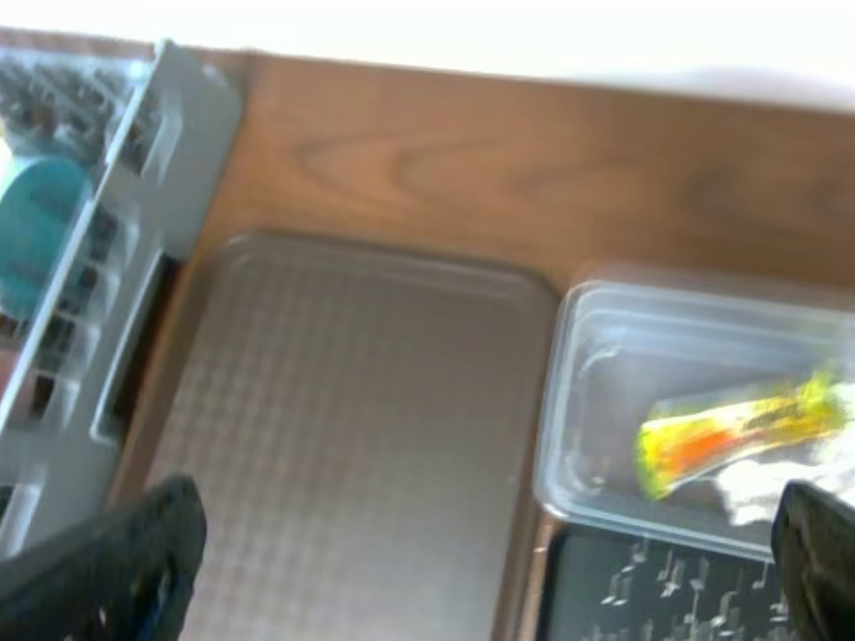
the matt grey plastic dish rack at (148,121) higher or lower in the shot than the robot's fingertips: Higher
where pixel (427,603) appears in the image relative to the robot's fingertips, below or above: Below
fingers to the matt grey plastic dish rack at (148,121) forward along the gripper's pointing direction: 15 inches
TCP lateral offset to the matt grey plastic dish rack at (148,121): Left: 10 inches
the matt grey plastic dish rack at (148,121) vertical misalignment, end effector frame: Up: 1 inch
